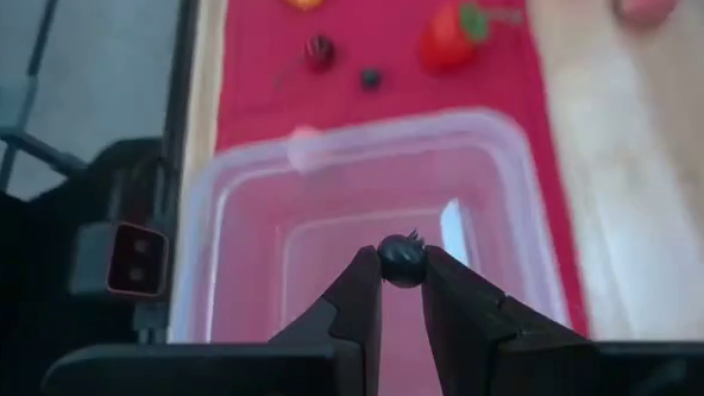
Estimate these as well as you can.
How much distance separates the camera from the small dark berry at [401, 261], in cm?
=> 9.7
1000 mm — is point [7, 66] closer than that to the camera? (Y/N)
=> N.
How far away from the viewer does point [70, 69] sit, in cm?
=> 164.4
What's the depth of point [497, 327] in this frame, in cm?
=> 6.2
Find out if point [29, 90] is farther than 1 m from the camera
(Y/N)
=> N.
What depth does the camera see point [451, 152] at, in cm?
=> 19.9
